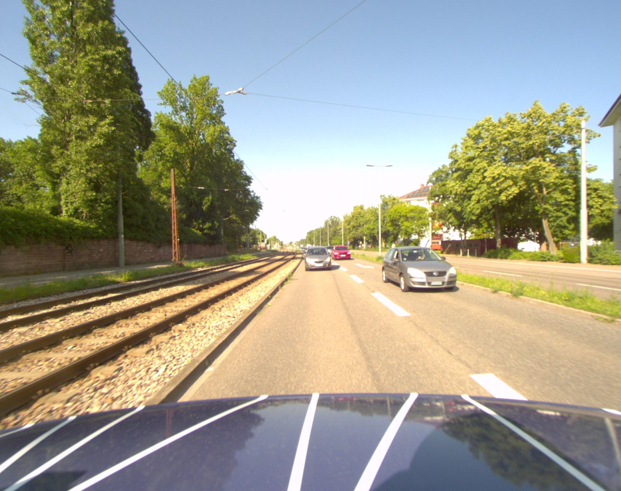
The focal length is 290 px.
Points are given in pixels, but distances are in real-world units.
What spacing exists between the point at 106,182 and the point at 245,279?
38.0 feet

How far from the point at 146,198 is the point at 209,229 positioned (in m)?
13.8

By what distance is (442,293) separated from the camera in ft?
32.4

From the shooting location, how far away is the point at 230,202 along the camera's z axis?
161 feet

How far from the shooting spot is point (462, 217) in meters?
31.4

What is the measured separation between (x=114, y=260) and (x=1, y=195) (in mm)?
52039

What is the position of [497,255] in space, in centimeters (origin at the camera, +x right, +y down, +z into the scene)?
(1853, 98, 2839)

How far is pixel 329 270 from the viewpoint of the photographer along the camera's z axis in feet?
65.8

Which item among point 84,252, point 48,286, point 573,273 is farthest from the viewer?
point 84,252

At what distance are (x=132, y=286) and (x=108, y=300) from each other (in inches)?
134

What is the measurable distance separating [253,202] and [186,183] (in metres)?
14.9

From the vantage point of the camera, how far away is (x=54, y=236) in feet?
53.3

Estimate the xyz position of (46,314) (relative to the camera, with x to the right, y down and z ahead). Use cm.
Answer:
(-712, 186, 795)

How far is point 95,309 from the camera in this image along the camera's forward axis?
785 centimetres

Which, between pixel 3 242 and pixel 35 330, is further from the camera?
pixel 3 242

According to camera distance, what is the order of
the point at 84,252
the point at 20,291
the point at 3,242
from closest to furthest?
the point at 20,291
the point at 3,242
the point at 84,252

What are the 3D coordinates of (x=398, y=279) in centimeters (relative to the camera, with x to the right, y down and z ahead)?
(301, 115, 985)

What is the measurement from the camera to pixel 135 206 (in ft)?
74.6

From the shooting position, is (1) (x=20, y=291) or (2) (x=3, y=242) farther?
(2) (x=3, y=242)

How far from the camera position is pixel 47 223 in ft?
53.1

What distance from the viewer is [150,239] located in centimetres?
2556

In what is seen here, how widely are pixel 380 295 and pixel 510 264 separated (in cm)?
1865

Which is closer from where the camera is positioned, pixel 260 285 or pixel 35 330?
pixel 35 330
